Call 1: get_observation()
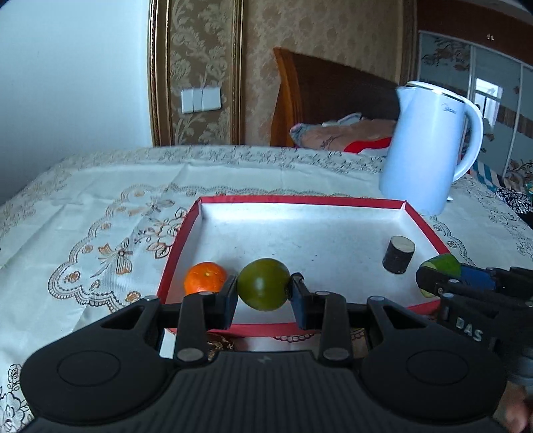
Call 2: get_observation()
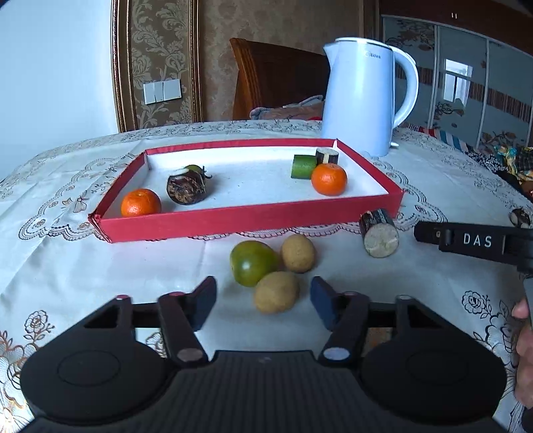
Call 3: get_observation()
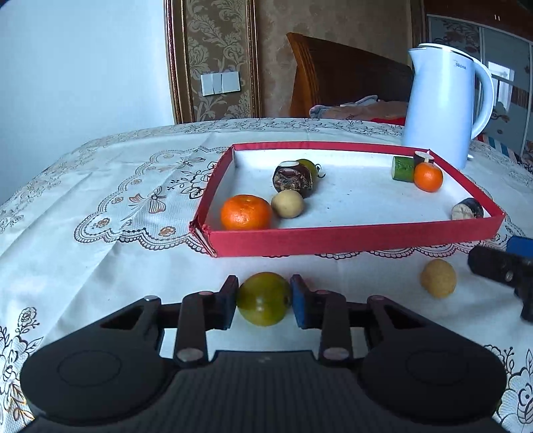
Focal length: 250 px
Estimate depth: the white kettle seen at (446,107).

Approximately 32.7 centimeters.

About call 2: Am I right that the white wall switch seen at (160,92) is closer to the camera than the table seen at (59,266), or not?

no

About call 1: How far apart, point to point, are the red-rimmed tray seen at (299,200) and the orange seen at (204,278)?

Roughly 18.5 centimeters in a straight line.

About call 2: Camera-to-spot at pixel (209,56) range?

Depth: 104.2 centimeters.

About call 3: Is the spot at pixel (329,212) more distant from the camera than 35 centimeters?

no

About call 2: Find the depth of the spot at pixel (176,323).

The depth is 7.4 centimeters.

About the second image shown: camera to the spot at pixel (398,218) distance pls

About 26.2 centimeters from the camera.

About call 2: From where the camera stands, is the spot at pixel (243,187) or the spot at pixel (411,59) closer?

That's the spot at pixel (243,187).

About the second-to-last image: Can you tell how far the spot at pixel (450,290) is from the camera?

Close to 16.6 centimeters.

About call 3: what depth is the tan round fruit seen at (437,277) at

It's about 14.7 centimeters away.

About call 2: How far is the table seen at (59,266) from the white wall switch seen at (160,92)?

Just about 96.3 centimeters.

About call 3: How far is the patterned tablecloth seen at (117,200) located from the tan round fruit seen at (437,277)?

Close to 37.0 centimeters.

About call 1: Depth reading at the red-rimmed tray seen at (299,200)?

Somewhere near 34.7 centimeters.

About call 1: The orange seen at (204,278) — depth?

That's 21.6 centimeters.

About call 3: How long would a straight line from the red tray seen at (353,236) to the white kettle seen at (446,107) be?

It comes to 37.1 centimeters.

